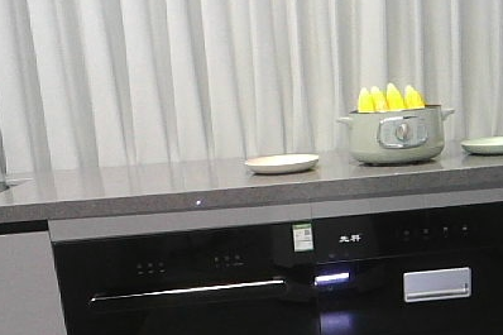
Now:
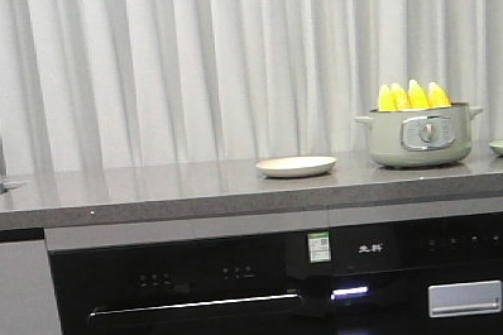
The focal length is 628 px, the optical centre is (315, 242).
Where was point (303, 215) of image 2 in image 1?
[289, 208]
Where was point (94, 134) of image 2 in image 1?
[90, 134]
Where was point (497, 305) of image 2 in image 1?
[466, 290]
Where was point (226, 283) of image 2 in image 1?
[217, 271]
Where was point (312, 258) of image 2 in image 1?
[297, 247]
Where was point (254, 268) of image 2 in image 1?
[243, 257]
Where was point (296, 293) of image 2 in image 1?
[281, 280]
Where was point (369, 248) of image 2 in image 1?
[349, 238]
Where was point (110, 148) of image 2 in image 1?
[106, 147]
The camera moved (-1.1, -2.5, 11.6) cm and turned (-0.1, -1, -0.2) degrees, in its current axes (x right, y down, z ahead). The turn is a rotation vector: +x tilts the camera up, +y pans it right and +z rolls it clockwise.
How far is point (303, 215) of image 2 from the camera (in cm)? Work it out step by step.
In image 1: (289, 208)
Lens distortion: small
Without the rotation = (289, 208) rotated by (0.1, 1, 0.2) degrees = (300, 207)
Shift in y = 207 - 215 = -8 px, too small to triangulate
Estimated depth ≈ 132.9 cm
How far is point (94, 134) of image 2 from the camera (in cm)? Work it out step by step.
In image 1: (90, 134)
Lens distortion: small
Without the rotation = (90, 134) rotated by (0.1, 1, 0.2) degrees = (103, 133)
Shift in x = 103 - 94 = 9 px, too small to triangulate
Estimated depth ≈ 190.7 cm
